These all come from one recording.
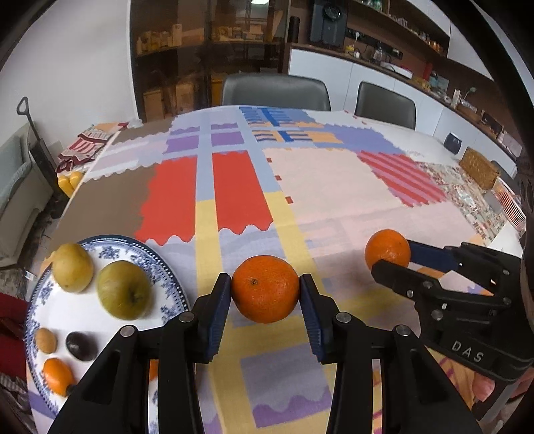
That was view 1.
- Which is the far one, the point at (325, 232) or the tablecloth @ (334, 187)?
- the tablecloth @ (334, 187)
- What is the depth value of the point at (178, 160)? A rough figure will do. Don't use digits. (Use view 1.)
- three hundred eight millimetres
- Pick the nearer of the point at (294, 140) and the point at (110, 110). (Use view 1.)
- the point at (294, 140)
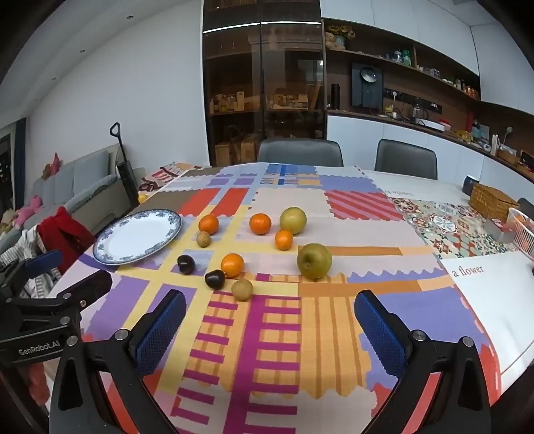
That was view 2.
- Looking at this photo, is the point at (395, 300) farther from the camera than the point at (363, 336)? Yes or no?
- yes
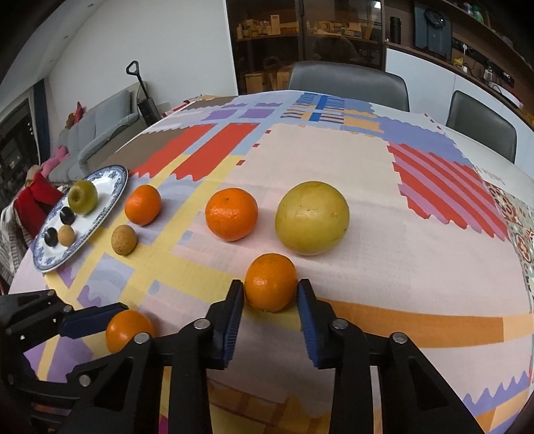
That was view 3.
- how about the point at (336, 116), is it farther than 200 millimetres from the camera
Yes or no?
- yes
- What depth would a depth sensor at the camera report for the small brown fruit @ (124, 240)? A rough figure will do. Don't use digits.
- one hundred forty-eight millimetres
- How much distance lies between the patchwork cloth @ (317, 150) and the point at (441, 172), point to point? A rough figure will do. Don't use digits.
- one hundred ninety-two millimetres
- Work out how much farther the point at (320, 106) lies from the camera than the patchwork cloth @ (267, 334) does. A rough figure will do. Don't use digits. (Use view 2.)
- nine hundred sixty-eight millimetres
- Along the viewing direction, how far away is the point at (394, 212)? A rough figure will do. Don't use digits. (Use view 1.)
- two hundred fifty-eight millimetres
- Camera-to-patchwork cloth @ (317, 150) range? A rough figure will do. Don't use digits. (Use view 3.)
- two hundred forty-seven millimetres
